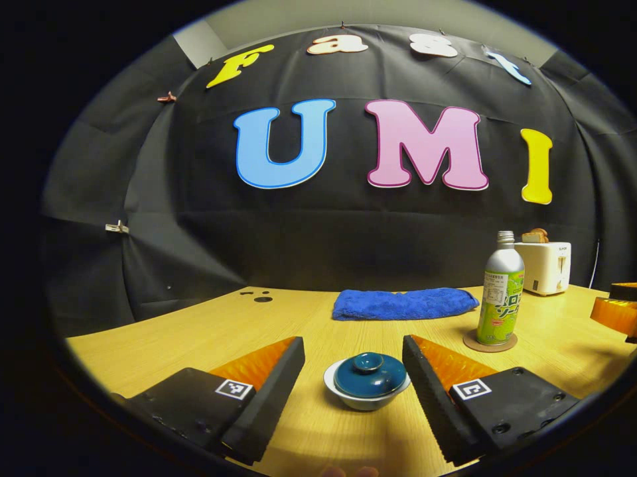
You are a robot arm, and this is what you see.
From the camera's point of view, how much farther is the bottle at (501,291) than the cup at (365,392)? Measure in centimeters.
7
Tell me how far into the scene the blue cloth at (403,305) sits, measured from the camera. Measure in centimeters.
37
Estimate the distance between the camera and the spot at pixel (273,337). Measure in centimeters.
31
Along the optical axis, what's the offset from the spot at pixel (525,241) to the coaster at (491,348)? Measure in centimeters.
-23
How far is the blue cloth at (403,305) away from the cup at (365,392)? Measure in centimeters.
29
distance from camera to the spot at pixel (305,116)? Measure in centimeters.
55
